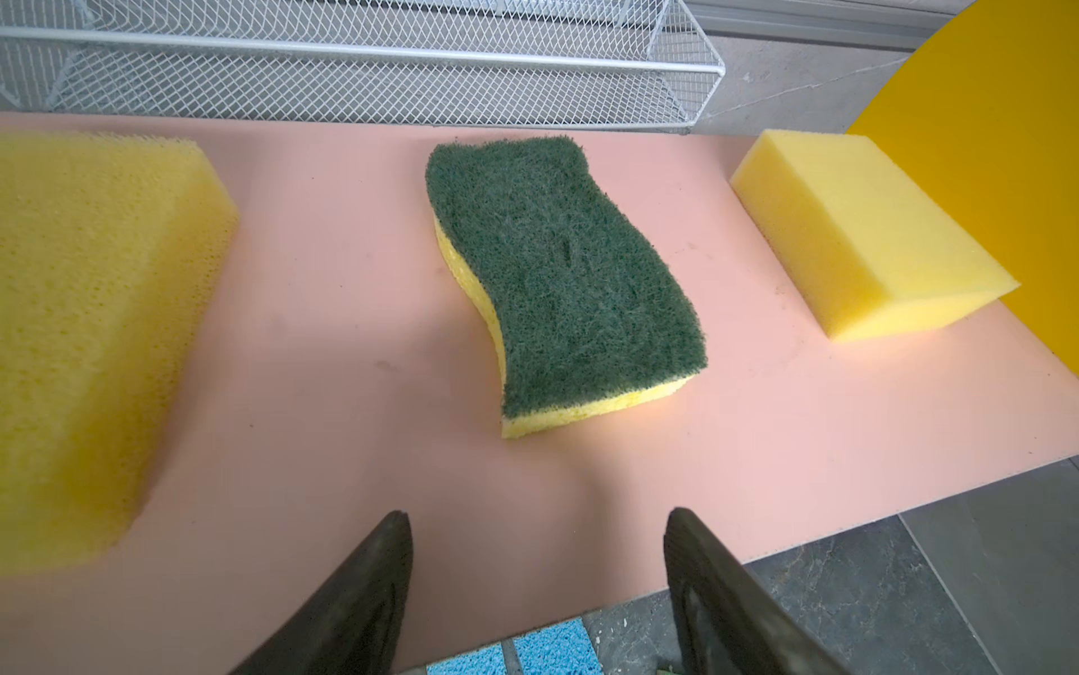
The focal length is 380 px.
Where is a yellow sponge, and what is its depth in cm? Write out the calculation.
Pixel: (118, 212)
Endpoints: (118, 136), (118, 538)
Span in the image = 538 - 136 = 402 px
Physical span ≈ 11.0 cm
Depth = focal length × physical span / span in the image = 380 × 11.0 / 402 = 10.4 cm
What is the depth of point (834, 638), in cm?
46.3
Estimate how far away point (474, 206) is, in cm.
13.5
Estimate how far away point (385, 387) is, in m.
0.120
